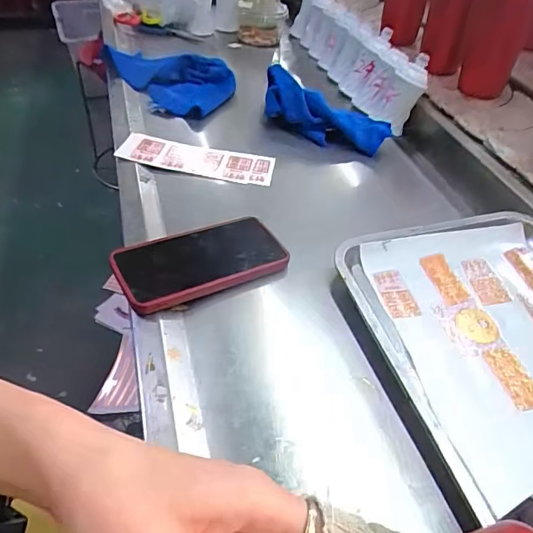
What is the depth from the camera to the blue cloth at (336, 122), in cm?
73.2
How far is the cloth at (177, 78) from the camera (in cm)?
80.0
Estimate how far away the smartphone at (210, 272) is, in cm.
47.4
